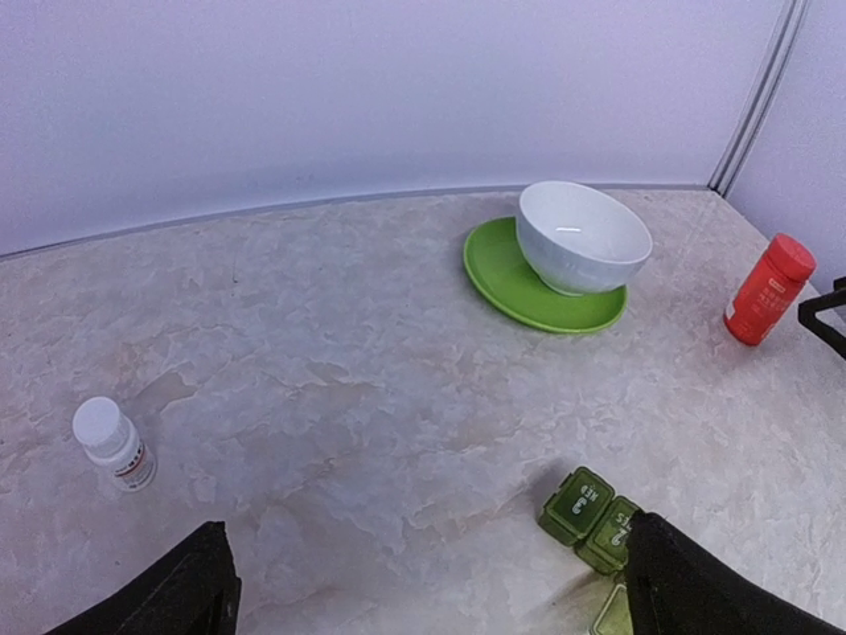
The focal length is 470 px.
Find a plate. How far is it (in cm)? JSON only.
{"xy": [497, 267], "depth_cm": 39.5}
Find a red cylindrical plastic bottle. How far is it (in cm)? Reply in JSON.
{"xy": [785, 265], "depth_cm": 33.1}
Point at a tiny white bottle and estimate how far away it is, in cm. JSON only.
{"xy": [110, 439], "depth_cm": 19.2}
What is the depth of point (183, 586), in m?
0.071
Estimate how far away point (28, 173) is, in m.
0.325
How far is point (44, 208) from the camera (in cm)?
35.8
